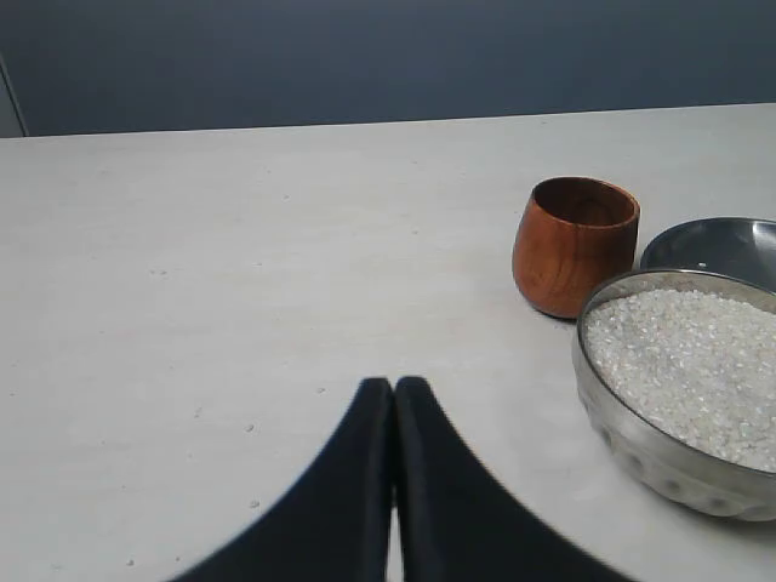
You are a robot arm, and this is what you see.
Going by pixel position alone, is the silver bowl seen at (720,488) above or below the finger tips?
below

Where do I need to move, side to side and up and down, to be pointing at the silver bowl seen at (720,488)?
right: 13.1 centimeters, down: 9.6 centimeters

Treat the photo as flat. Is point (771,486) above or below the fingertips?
below

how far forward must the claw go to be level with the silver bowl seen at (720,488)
9.3 centimeters

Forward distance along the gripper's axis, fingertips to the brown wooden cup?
23.6 centimeters

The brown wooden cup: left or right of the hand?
right

